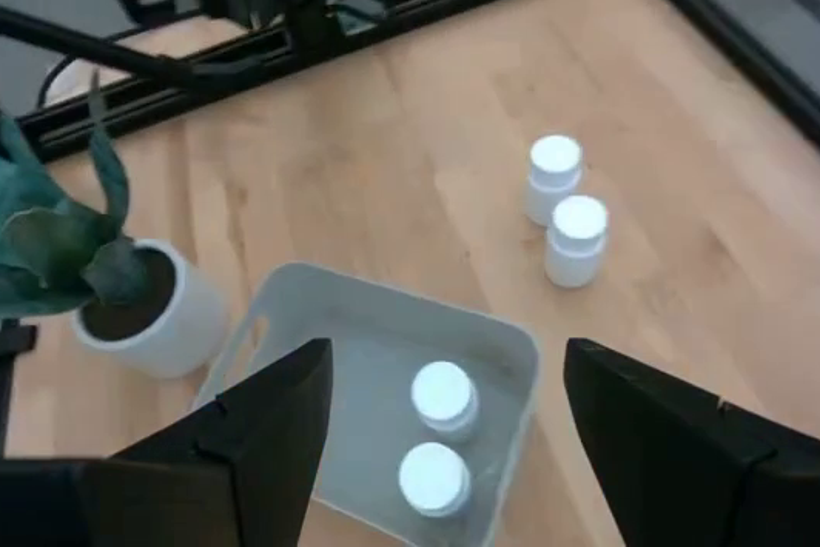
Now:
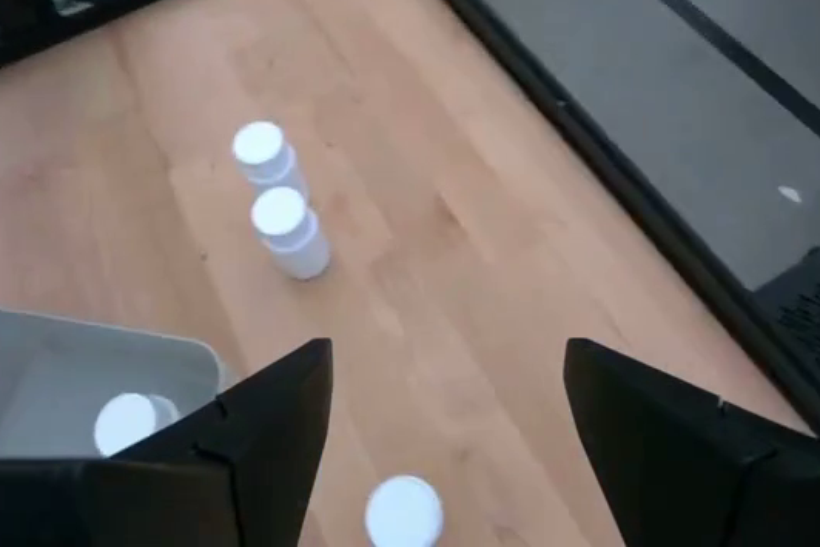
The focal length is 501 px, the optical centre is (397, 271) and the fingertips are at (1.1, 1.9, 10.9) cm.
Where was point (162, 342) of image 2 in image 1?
[484, 323]
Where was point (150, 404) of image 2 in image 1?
[464, 375]
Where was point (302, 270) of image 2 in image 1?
[569, 279]
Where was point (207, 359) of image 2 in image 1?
[527, 345]
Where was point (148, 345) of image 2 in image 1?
[466, 324]
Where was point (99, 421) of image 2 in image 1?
[415, 383]
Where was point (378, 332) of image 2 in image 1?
[646, 349]
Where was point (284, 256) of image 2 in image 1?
[568, 261]
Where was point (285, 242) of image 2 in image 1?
[582, 247]
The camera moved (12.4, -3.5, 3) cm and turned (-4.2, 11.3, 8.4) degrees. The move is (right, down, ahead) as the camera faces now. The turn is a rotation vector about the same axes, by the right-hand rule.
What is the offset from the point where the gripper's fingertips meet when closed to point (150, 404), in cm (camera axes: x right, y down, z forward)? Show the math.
Same point in image 1: (464, 375)
Lens distortion: small
Without the rotation = (464, 375) rotated by (4.2, -11.3, -8.4) degrees = (376, 333)
Shift in x = 376 − 150 = 226 px
Pixels from centre = 376 − 397 = -21 px
Depth = (focal length × move right − pixels from centre × move ahead) / shift = (501 × 12.4 − (-21) × 3) / 226 = (6212.4 − (-63)) / 226 = 6275.4 / 226 = 27.8 cm
Right of the camera ≈ -13.8 cm
Down from the camera ≈ 7.4 cm
Offset = (right, down, depth) − fingertips = (-13.8, 7.4, 27.8) − (1.1, 1.9, 10.9) = (-14.9, 5.5, 16.9) cm
If I closed now, would that point be between the fingertips? no
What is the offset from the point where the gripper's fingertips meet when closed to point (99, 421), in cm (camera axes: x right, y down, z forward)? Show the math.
Same point in image 1: (415, 383)
Lens distortion: small
Without the rotation = (415, 383) rotated by (4.2, -11.3, -8.4) degrees = (330, 349)
Shift in x = 330 − 99 = 231 px
Pixels from centre = 330 − 397 = -67 px
Depth = (focal length × move right − pixels from centre × move ahead) / shift = (501 × 12.4 − (-67) × 3) / 231 = (6212.4 − (-201)) / 231 = 6413.4 / 231 = 27.8 cm
Right of the camera ≈ -16.8 cm
Down from the camera ≈ 8.4 cm
Offset = (right, down, depth) − fingertips = (-16.8, 8.4, 27.8) − (1.1, 1.9, 10.9) = (-17.9, 6.5, 16.9) cm
If I closed now, would that point be between the fingertips? no
